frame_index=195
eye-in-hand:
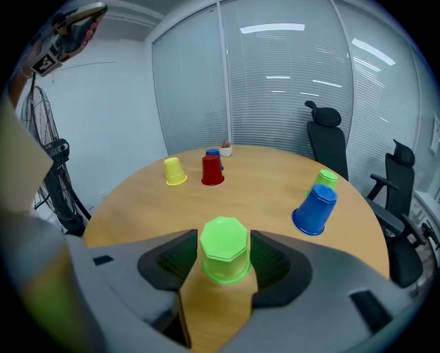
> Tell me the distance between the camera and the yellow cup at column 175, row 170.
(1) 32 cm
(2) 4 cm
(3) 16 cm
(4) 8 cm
1
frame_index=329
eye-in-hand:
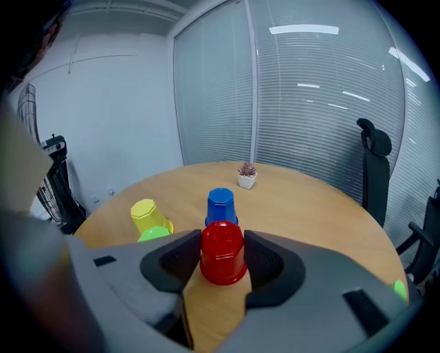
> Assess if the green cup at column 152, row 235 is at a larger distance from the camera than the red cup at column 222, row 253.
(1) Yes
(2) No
1
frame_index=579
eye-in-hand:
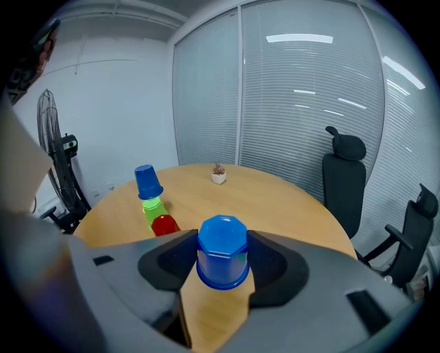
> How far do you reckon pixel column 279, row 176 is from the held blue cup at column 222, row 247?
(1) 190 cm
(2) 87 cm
2
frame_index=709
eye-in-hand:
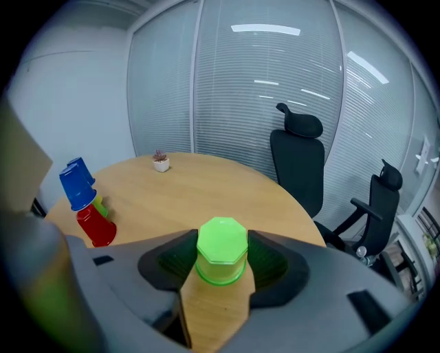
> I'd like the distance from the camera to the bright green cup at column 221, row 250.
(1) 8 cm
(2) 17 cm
1
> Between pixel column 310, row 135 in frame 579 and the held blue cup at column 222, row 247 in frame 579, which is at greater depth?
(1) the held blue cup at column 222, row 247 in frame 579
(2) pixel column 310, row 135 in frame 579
2
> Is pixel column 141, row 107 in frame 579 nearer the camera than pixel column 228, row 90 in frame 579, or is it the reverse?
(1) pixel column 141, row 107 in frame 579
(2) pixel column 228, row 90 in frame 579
2
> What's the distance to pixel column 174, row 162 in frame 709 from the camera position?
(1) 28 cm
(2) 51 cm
2
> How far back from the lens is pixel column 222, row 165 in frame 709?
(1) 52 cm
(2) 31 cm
1
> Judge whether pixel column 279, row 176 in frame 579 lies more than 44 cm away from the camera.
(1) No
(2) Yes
2
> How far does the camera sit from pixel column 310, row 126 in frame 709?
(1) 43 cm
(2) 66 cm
1
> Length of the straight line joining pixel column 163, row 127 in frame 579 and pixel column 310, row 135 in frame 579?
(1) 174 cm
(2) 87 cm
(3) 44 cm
1
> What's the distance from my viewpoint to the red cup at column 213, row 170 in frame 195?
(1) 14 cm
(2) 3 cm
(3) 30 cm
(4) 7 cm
3
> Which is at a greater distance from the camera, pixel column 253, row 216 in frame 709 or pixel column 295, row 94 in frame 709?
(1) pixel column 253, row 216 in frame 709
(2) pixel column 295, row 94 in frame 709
2
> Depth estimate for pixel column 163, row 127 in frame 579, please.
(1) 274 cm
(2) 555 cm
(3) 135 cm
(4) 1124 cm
3
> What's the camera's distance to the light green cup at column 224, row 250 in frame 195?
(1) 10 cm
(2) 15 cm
1
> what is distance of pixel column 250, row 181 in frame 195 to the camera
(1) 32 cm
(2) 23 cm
1
